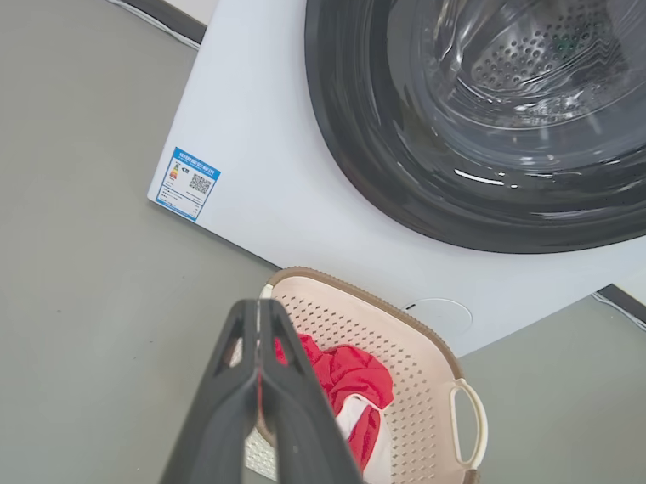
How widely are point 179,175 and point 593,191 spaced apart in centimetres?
51.0

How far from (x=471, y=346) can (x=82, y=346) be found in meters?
0.618

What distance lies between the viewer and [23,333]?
1.432 feet

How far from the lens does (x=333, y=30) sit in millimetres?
403

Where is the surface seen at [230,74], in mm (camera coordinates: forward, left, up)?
(462, 105, 190)

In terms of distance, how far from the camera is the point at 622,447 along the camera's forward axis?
35.62 inches

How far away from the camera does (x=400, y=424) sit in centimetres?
59.1

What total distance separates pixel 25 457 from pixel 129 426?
0.351ft

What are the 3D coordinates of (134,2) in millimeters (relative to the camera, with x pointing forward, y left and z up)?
(893, 425, 548)

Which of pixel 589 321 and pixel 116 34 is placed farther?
pixel 589 321

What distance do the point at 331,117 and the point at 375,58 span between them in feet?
0.237

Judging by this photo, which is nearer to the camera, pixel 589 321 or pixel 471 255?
pixel 471 255

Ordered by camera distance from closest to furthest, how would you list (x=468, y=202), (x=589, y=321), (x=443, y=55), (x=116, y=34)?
(x=443, y=55)
(x=468, y=202)
(x=116, y=34)
(x=589, y=321)

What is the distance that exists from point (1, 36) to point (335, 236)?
696mm

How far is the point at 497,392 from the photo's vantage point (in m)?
0.803

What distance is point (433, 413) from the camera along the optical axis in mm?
565

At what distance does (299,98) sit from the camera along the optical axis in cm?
47.0

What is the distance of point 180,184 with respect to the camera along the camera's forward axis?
1.918 ft

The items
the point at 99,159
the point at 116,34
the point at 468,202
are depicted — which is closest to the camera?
the point at 468,202

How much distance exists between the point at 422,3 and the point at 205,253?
1.423 ft

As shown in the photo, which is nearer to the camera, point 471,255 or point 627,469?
point 471,255

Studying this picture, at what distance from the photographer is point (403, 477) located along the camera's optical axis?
541 millimetres

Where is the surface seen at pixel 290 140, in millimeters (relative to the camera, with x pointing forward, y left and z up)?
(511, 41, 125)
